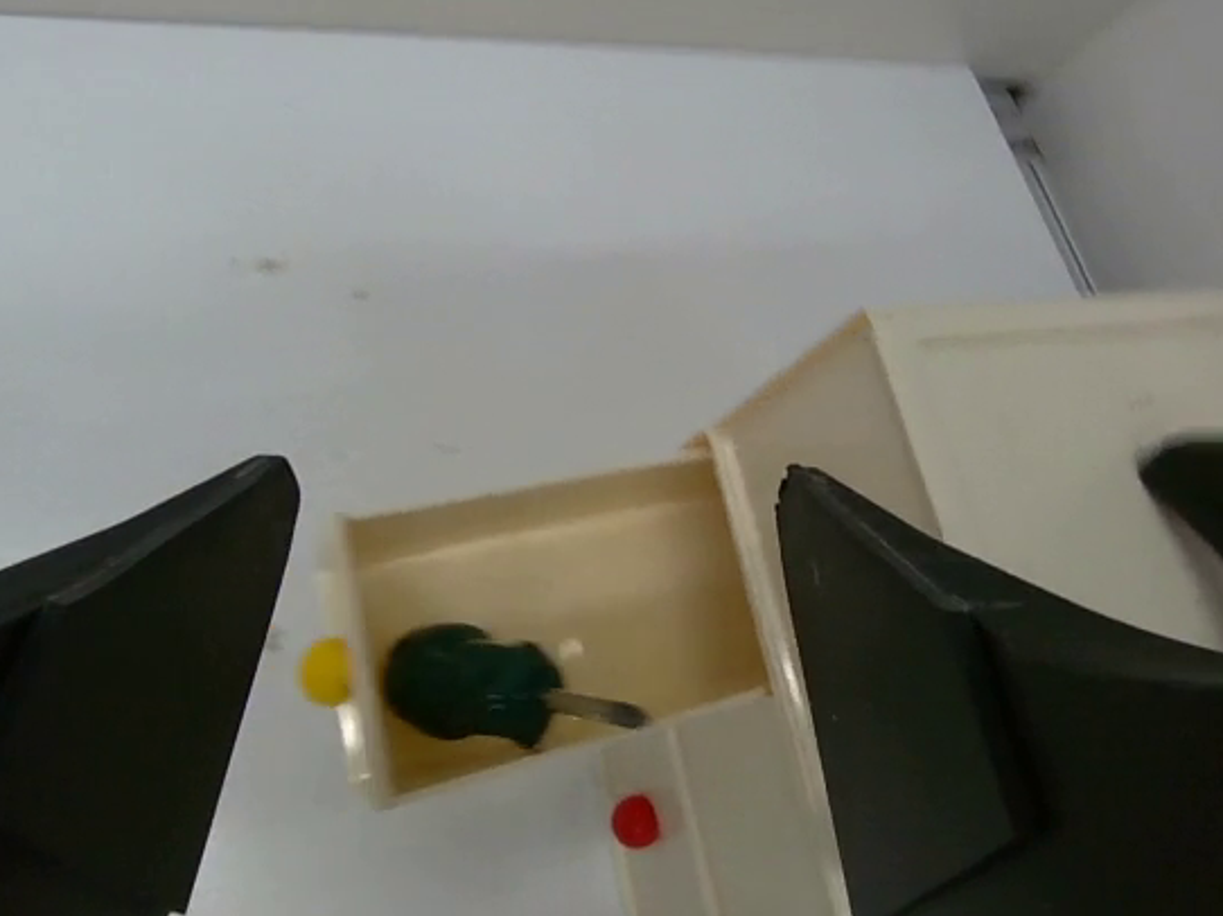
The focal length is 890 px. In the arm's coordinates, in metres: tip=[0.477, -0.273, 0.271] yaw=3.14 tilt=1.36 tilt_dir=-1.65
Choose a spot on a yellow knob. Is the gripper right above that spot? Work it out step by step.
Yellow knob: pixel (323, 671)
Going straight down, the gripper lands at: (404, 614)
Gap right in the picture ≈ -0.019 m
Gap up in the picture ≈ -0.015 m
Picture right, in the arm's axes = (cos(yaw), sin(yaw)) = (cos(3.14), sin(3.14)) = (-1.000, 0.002)
Picture up, in the arm's axes = (-sin(yaw), cos(yaw)) = (-0.002, -1.000)
Move = gap right × picture right + gap up × picture up = -0.019 × (-1.000, 0.002) + (-0.015) × (-0.002, -1.000) = (0.019, 0.015) m
New position = tip + move = (0.477, -0.273) + (0.019, 0.015) = (0.496, -0.258) m
Length of the move = √(0.019² + 0.015²) = 0.024 m
Lined up (within 0.02 m)? 0.024 ≥ 0.02, so no
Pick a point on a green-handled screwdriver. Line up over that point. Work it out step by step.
Green-handled screwdriver: pixel (463, 682)
Going straight down, the gripper lands at: (404, 614)
Gap right in the picture ≈ 0.014 m
Gap up in the picture ≈ -0.019 m
Picture right, in the arm's axes = (cos(yaw), sin(yaw)) = (cos(3.14), sin(3.14)) = (-1.000, 0.002)
Picture up, in the arm's axes = (-sin(yaw), cos(yaw)) = (-0.002, -1.000)
Move = gap right × picture right + gap up × picture up = 0.014 × (-1.000, 0.002) + (-0.019) × (-0.002, -1.000) = (-0.014, 0.019) m
New position = tip + move = (0.477, -0.273) + (-0.014, 0.019) = (0.463, -0.254) m
Length of the move = √((-0.014)² + 0.019²) = 0.024 m
Lined up already (within 0.02 m)? 0.024 ≥ 0.02, so no
